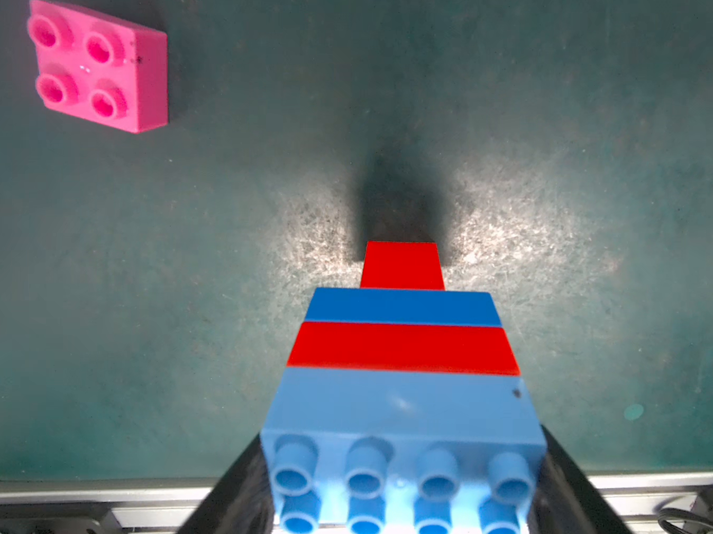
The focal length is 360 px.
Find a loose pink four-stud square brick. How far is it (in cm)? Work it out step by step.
Pixel: (100, 66)
Opposite edges: (82, 118), (111, 17)
Size in pixels = sqrt((111 - 82)^2 + (118 - 17)^2) = 105 px
Physical size: about 3.5 cm
Distance = focal length * physical size / size in pixels = 360 * 3.5 / 105 = 12.0 cm
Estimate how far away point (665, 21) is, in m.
0.123
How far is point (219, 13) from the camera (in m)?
0.126
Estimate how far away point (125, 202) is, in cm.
15.6
